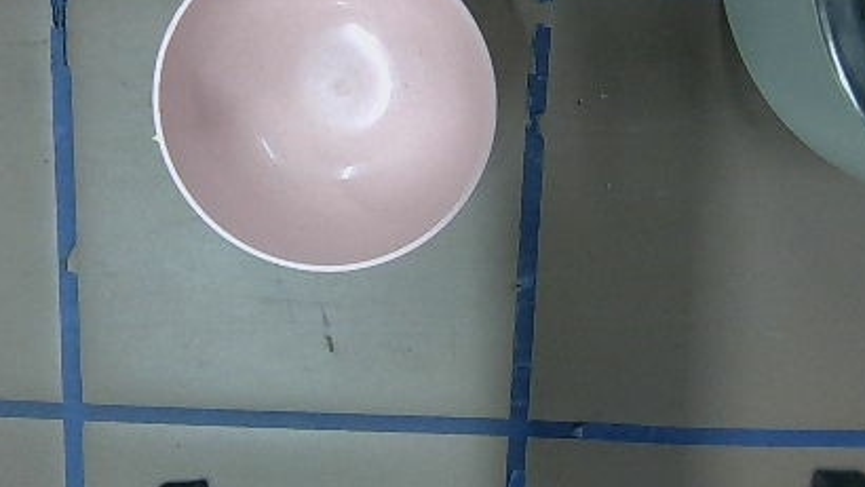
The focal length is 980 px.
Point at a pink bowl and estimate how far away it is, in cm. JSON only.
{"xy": [325, 87], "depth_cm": 48.2}
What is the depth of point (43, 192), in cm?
50.4
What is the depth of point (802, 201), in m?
0.499
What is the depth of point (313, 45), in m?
0.478
